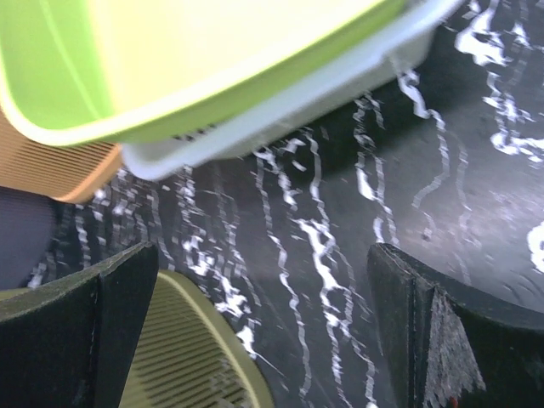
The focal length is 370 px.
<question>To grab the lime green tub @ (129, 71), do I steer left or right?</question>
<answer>left</answer>
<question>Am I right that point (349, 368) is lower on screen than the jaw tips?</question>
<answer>yes</answer>
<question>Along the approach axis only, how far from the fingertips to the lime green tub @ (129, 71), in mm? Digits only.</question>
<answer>190</answer>
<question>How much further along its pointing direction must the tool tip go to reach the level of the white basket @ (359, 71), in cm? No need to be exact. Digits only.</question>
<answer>10</answer>
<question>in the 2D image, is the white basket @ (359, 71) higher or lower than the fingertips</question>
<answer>higher</answer>
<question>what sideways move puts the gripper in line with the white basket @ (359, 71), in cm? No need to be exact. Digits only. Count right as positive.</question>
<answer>5</answer>
